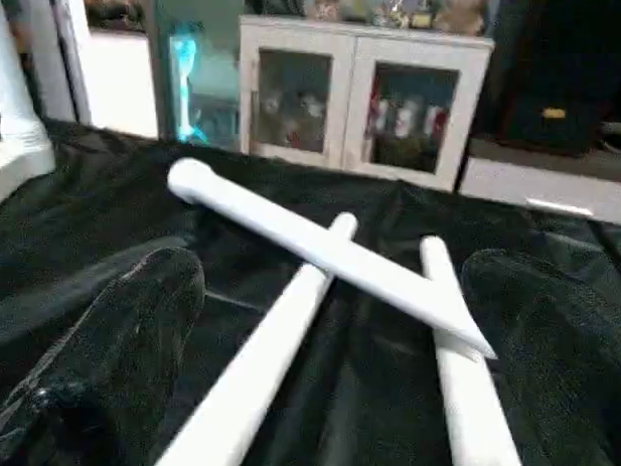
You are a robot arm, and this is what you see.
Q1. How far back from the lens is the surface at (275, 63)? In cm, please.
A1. approx. 116.3 cm

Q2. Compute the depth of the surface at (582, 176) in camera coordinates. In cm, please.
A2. approx. 102.9 cm

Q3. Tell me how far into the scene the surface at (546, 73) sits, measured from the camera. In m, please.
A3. approx. 0.964 m

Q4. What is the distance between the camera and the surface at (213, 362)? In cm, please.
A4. approx. 25.1 cm

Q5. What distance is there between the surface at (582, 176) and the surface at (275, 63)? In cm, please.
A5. approx. 88.9 cm

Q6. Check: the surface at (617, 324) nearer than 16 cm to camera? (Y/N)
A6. Y

